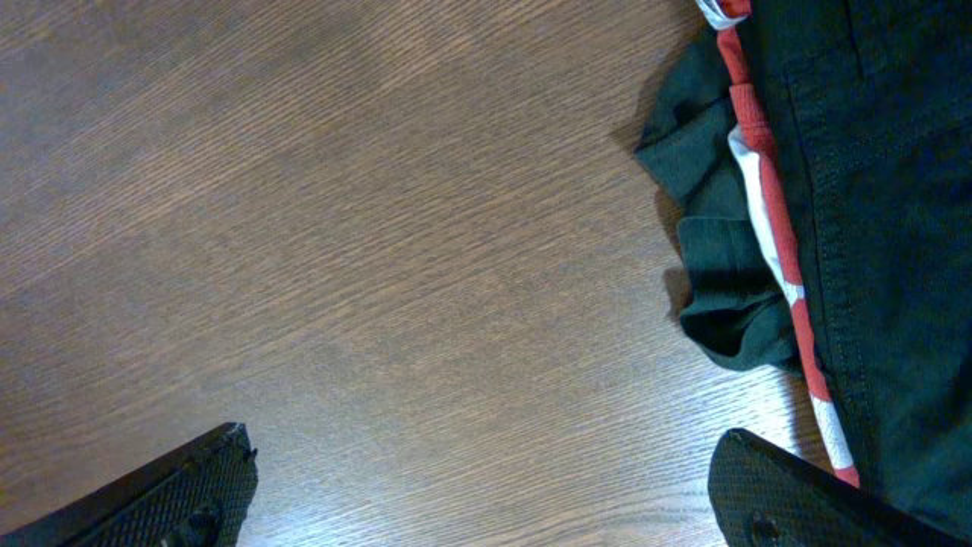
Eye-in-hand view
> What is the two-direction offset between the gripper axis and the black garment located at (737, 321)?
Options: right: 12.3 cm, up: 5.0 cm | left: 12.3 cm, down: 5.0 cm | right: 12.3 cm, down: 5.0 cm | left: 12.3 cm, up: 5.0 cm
right: 12.3 cm, down: 5.0 cm
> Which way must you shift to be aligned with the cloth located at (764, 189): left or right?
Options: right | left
right
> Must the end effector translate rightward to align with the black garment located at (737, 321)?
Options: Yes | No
Yes
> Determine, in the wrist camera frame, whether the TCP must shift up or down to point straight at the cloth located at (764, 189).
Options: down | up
up
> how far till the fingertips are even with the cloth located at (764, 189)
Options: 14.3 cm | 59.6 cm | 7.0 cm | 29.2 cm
14.3 cm
